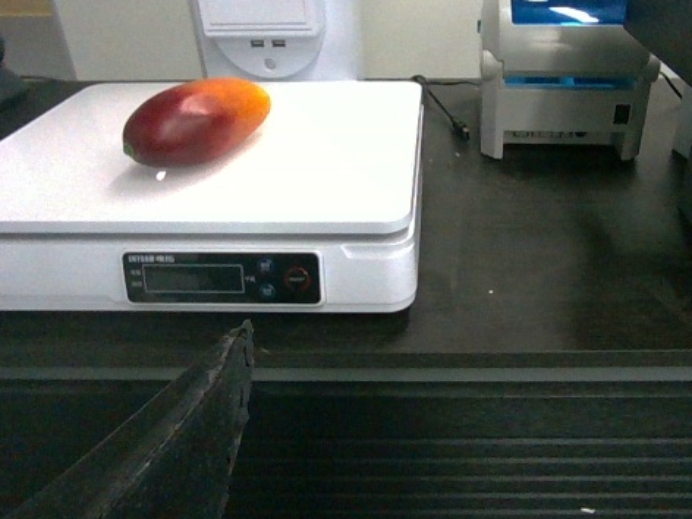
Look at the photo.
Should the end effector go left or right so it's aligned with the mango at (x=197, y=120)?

left

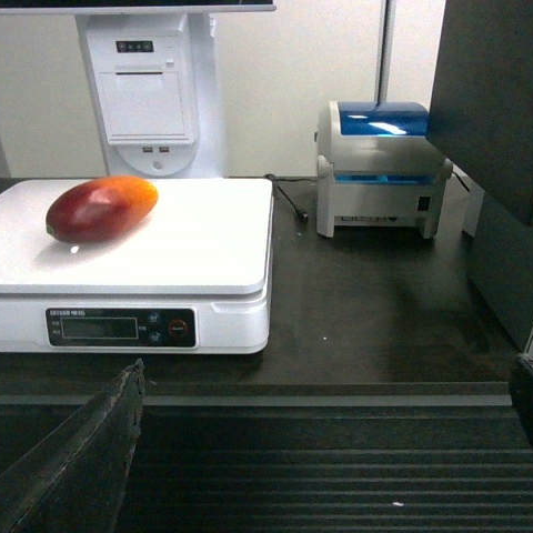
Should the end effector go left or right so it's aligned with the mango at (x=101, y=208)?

left

